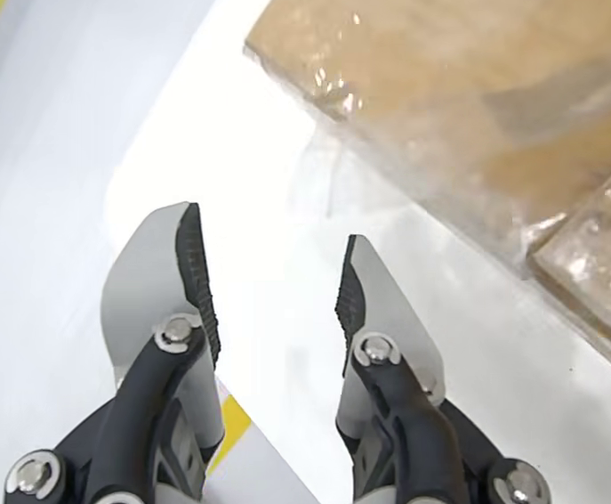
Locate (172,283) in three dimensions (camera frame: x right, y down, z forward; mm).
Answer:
(-33, 8, 103)

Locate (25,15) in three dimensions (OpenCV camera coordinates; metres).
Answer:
(-1.368, -1.160, 1.905)

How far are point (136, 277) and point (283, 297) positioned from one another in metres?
0.208

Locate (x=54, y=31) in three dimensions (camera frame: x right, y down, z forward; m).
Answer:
(-1.111, -0.981, 1.754)

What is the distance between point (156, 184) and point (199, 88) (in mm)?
95

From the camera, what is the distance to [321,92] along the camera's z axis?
5.10 inches

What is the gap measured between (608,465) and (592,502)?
2.0cm

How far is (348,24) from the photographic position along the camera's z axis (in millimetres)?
128

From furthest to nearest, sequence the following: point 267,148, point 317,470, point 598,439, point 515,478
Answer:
1. point 267,148
2. point 317,470
3. point 598,439
4. point 515,478

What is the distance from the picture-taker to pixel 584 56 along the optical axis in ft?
0.330

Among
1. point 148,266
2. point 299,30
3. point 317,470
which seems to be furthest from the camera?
point 317,470

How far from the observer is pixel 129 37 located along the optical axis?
4.914ft

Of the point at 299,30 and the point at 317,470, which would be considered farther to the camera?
the point at 317,470

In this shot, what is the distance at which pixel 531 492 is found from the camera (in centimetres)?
7.2

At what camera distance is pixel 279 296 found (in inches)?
12.16

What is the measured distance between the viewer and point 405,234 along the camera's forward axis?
10.85 inches

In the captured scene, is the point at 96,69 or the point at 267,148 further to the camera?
the point at 96,69

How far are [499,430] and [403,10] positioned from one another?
0.217 meters

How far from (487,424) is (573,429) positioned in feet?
0.133

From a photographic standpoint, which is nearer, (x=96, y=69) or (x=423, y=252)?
(x=423, y=252)

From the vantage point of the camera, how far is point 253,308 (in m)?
0.317

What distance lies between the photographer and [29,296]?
1617 millimetres

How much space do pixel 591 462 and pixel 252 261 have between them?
0.764 feet
